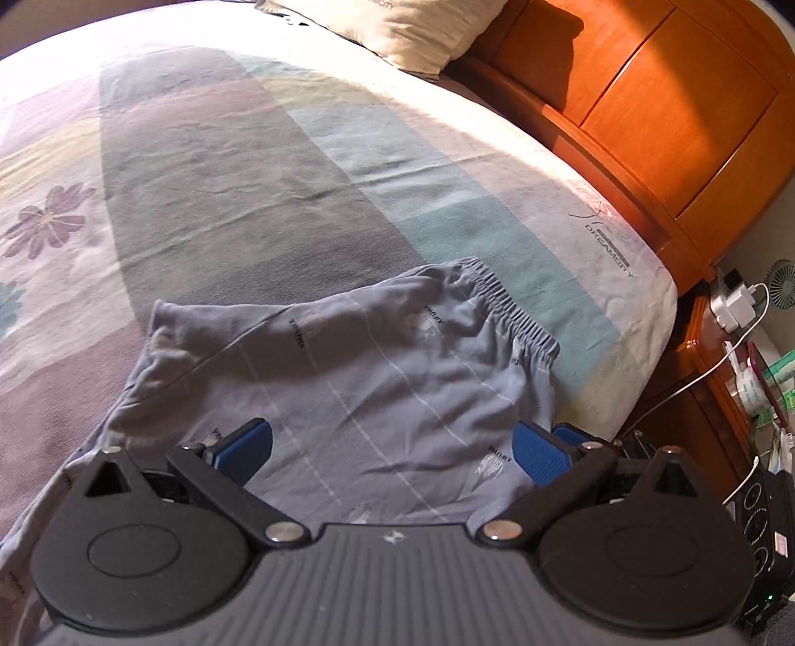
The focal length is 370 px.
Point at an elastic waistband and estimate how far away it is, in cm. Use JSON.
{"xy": [520, 324], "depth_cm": 29.3}
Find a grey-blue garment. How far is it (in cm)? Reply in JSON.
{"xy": [393, 391], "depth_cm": 25.1}
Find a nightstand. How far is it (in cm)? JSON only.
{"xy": [705, 420], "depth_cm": 42.8}
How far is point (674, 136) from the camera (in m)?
0.46
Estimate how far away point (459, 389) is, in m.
0.27
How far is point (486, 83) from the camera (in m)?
0.66
